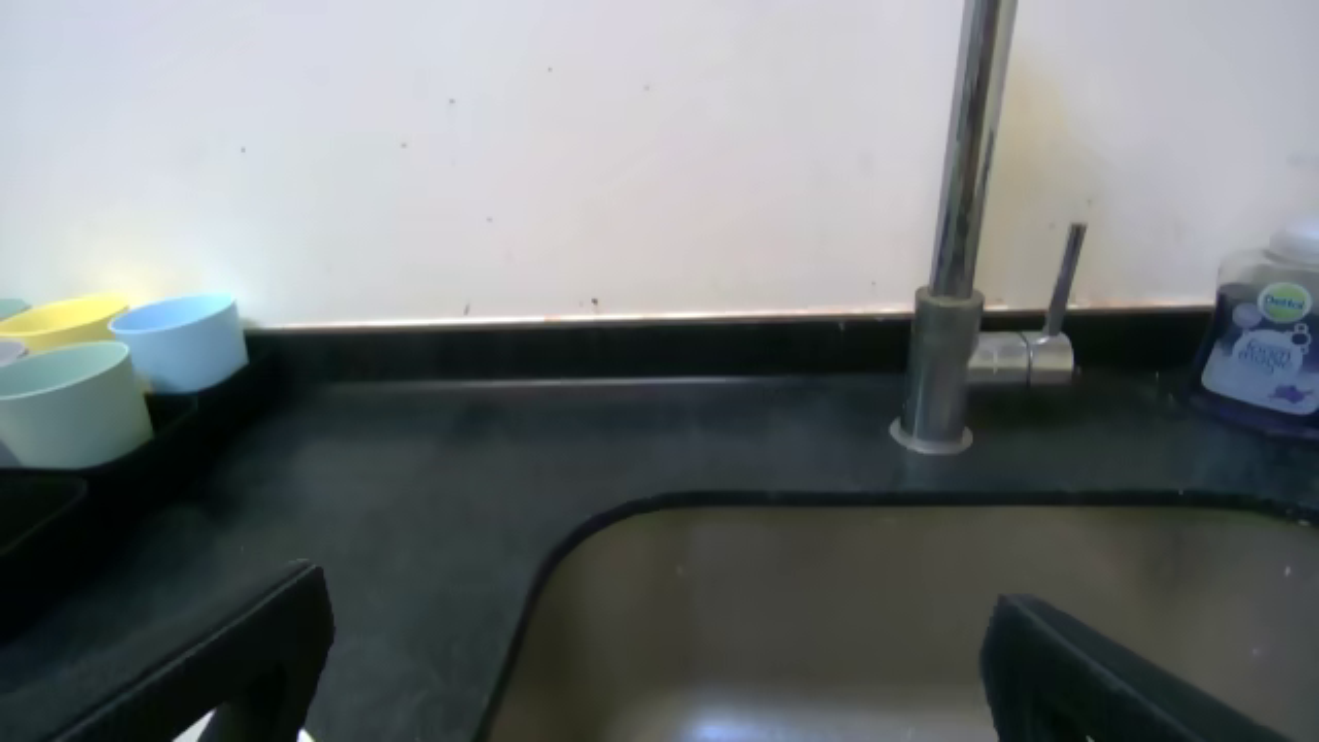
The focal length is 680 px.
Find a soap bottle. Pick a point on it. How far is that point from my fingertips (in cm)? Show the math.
Where the fingertips would meet: at (658, 617), depth ≈ 9.7 cm
Soap bottle: at (1258, 363), depth ≈ 41.7 cm
Forward = object depth − fingertip depth = 41.7 − 9.7 = 32.0 cm
Right of the fingertips ≈ 37.4 cm
Down from the fingertips ≈ -4.3 cm
Total distance = √(forward² + right² + down²) = √(32.0² + 37.4² + (-4.3)²) = 49.4 cm
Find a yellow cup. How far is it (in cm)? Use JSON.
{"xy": [62, 322], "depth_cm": 49.6}
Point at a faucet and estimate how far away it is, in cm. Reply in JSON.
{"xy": [959, 357], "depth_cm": 39.2}
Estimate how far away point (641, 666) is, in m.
0.412
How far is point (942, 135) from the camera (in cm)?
45.0
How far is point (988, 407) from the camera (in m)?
0.463
